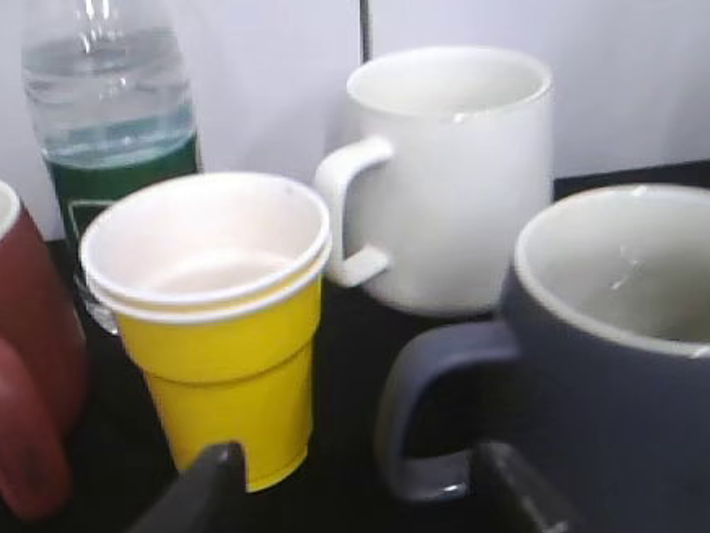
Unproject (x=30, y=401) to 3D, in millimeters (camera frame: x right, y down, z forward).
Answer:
(-89, 37, 219)

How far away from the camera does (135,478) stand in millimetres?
269

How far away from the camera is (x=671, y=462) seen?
0.661 feet

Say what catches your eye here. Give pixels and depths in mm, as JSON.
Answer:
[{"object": "cup", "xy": [676, 369], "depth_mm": 188}]

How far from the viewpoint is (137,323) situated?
22.3 cm

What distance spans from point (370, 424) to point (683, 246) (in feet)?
0.394

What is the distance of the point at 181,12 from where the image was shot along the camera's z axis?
0.365 metres

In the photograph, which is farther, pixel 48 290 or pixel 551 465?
pixel 48 290

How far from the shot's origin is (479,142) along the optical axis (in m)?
0.303

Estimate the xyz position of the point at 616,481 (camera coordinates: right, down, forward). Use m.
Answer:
(0.068, 0.056, 0.209)

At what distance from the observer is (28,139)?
383mm

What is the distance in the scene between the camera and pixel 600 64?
411 mm

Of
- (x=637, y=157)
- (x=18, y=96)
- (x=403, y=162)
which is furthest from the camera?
(x=637, y=157)

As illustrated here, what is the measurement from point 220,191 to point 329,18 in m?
0.144

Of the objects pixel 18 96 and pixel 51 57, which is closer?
pixel 51 57

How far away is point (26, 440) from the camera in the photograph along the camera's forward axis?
219 millimetres

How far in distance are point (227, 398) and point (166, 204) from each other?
7.0cm

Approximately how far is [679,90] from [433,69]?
14.8cm
